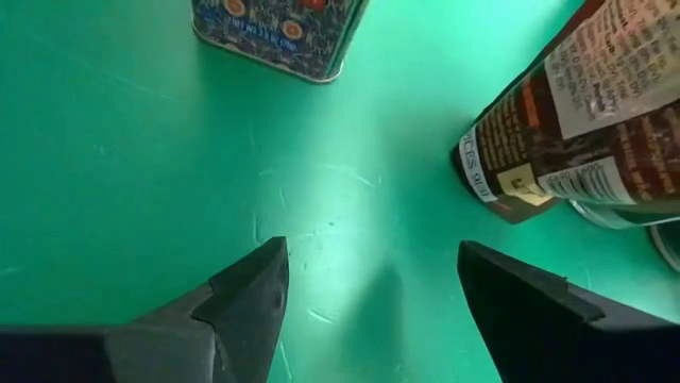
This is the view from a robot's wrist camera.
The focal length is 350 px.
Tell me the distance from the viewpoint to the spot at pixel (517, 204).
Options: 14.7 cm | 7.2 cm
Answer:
14.7 cm
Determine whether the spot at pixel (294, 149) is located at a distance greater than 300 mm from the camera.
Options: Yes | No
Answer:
No
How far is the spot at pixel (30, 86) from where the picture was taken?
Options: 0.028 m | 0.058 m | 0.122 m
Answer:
0.122 m
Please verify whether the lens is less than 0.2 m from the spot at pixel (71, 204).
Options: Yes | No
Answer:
Yes
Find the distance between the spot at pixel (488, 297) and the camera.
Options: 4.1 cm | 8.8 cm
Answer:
8.8 cm
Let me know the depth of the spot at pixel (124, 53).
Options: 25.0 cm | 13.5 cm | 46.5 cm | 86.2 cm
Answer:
13.5 cm
